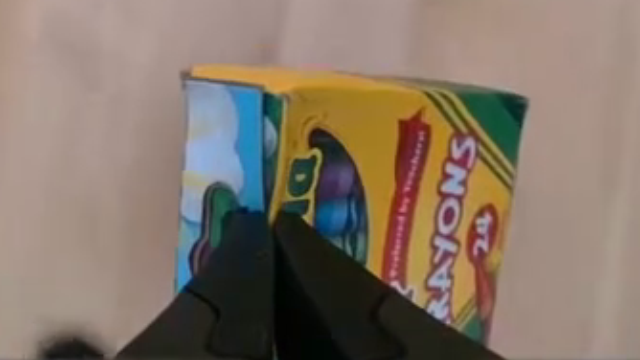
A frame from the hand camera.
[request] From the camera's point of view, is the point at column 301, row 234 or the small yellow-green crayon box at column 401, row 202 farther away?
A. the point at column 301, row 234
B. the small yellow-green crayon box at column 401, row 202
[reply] B.
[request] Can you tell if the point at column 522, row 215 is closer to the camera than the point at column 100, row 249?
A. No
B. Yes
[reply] A.
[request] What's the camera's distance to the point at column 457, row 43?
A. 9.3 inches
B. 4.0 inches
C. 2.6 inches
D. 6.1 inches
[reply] A.
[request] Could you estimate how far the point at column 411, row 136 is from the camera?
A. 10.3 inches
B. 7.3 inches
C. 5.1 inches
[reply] C.
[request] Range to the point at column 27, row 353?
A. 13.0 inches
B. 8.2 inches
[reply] B.
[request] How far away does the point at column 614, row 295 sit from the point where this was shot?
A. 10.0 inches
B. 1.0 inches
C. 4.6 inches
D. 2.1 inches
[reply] A.
